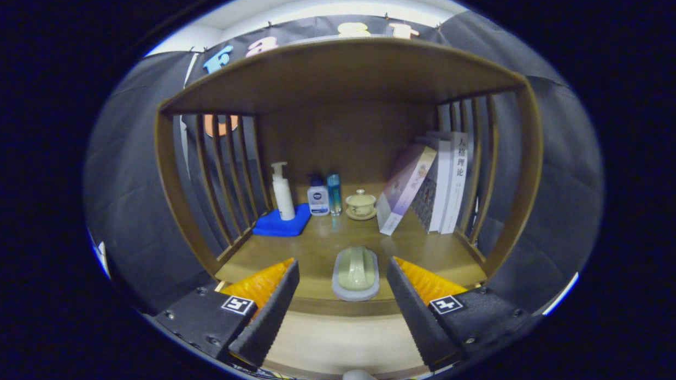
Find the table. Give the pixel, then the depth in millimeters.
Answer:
[317,249], 373 millimeters

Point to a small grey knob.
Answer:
(361, 378)

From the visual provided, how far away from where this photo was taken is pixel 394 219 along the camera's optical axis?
15.26 inches

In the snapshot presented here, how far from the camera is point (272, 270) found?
0.381 ft

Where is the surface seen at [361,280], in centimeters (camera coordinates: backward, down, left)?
(-23.0, 15.2, -3.4)

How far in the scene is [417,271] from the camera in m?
0.110

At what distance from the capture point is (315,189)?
1.666ft

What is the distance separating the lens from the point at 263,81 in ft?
0.712

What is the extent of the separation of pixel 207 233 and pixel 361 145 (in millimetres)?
1170

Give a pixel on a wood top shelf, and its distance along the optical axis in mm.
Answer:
(339, 69), 209 mm

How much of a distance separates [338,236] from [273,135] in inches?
15.11

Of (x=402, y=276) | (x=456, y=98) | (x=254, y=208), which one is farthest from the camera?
(x=254, y=208)

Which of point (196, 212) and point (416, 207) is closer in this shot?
point (416, 207)

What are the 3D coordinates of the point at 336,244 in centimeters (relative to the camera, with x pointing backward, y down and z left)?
(-38.9, 14.3, 0.4)

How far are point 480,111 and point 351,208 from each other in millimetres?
425

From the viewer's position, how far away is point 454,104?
0.315 meters

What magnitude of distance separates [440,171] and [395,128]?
21.2 cm

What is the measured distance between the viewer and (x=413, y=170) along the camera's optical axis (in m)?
0.350

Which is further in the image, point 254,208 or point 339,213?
point 339,213

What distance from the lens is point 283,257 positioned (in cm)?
34.6

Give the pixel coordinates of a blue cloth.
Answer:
(281, 223)
